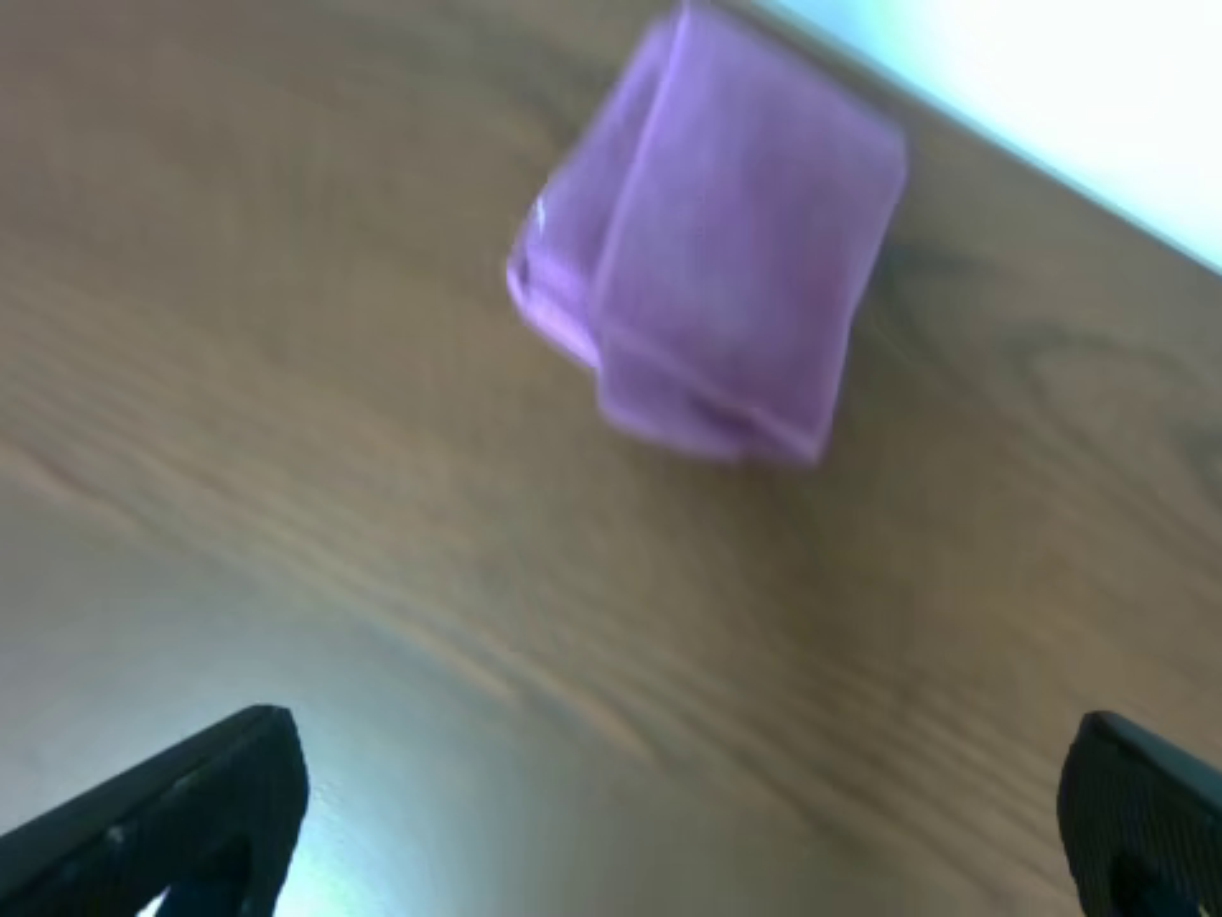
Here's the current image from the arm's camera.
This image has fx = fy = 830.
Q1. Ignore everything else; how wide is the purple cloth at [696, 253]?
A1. 12.8 centimetres.

